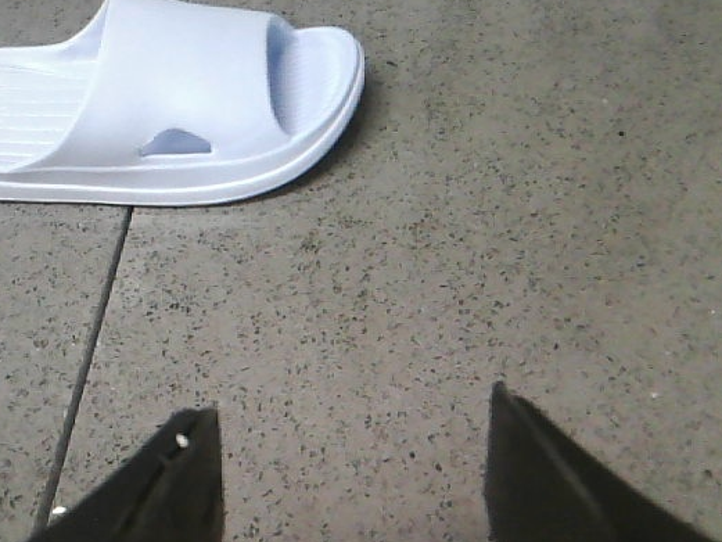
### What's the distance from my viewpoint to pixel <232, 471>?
24.4 cm

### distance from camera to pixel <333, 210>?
31.7 cm

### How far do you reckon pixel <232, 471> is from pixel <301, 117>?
16.5 cm

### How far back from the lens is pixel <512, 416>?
10.5 cm

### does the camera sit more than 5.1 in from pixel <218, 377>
Yes

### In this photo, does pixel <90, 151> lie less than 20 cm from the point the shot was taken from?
No

